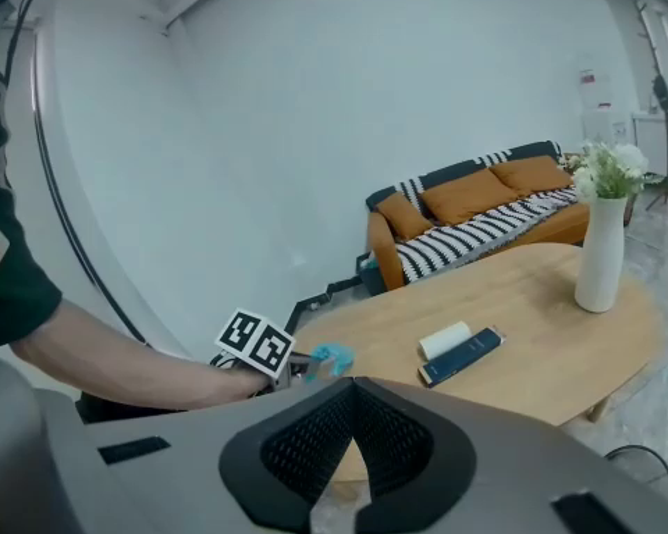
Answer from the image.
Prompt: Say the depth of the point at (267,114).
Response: 127.7 cm

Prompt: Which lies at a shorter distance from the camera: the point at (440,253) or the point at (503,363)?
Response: the point at (503,363)

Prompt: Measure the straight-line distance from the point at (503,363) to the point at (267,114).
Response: 175.3 cm

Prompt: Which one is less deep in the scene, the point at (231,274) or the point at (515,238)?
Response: the point at (515,238)

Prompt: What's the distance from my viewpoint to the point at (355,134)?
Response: 128.8 cm

